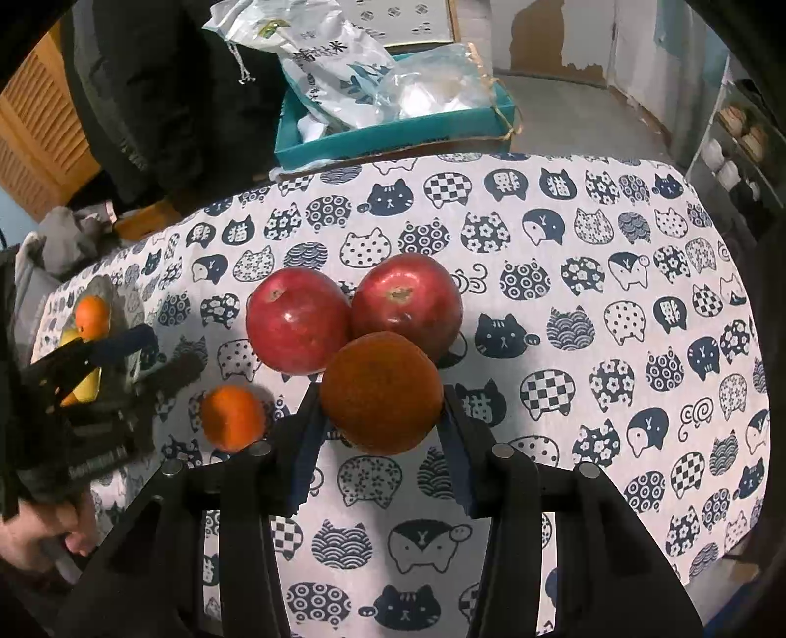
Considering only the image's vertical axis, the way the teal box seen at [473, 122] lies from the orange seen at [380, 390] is up.
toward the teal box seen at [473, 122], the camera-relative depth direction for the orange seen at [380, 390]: farther
